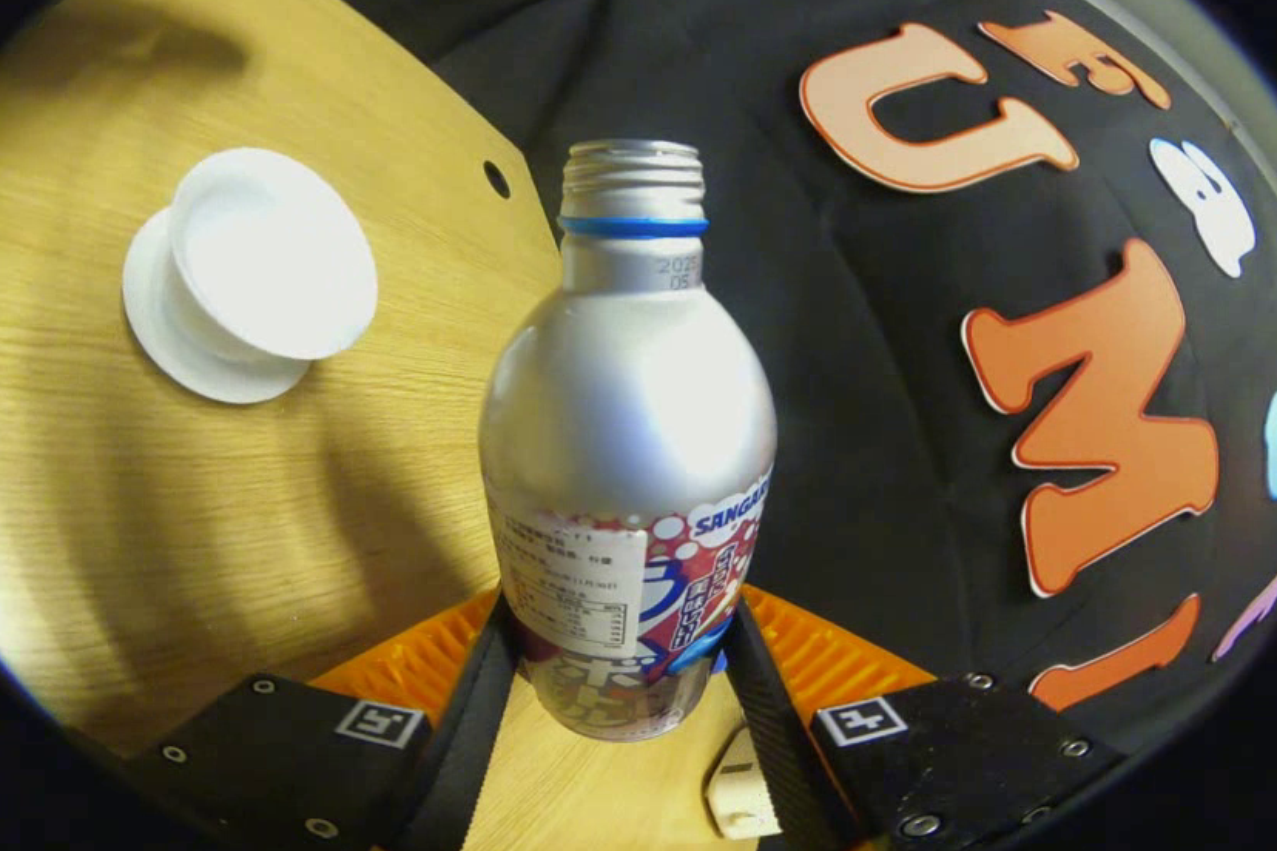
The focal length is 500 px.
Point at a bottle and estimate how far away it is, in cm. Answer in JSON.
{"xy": [630, 413], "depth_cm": 7.6}
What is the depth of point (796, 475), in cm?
41.6
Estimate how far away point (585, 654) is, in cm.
9.6
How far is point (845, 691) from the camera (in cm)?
7.4
